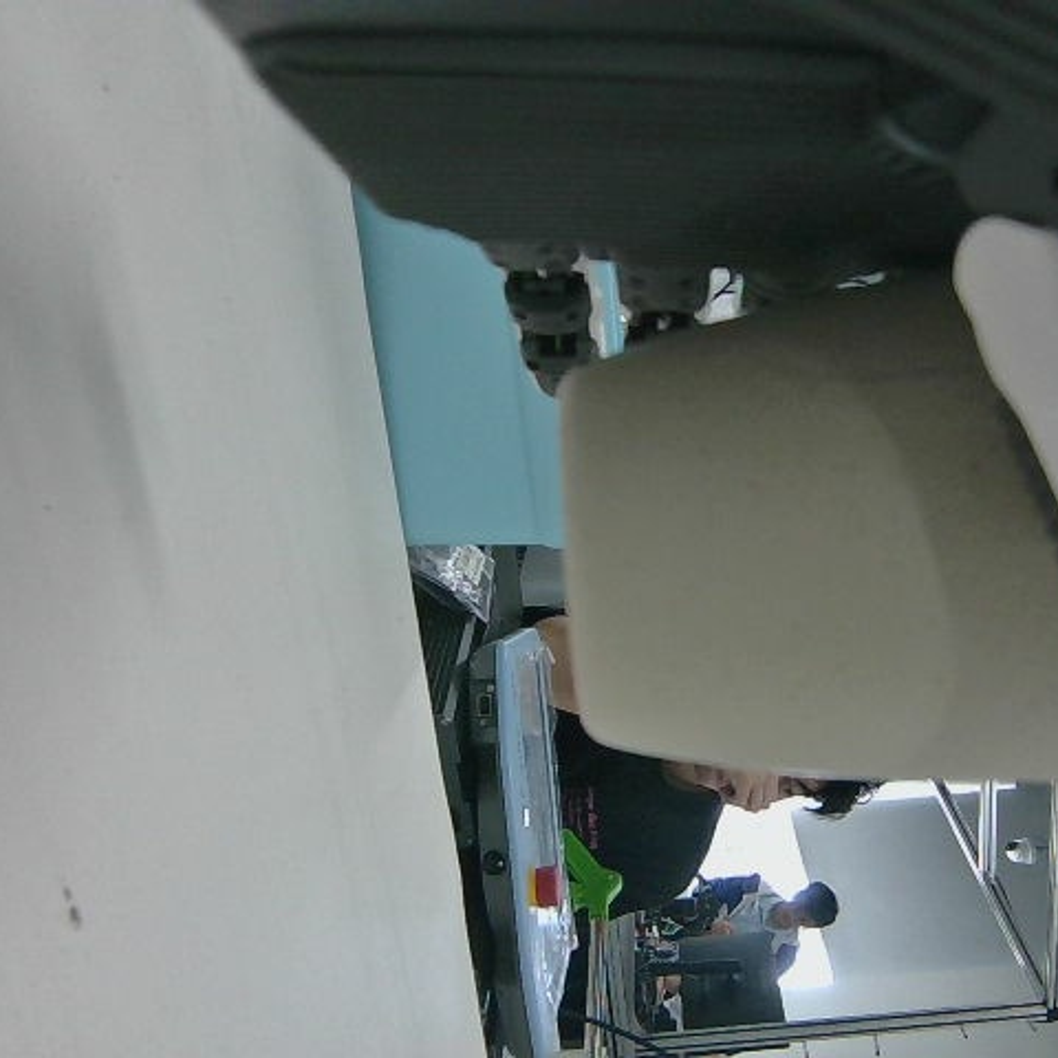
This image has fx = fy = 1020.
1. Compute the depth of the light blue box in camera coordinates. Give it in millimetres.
Its depth is about 516 mm.
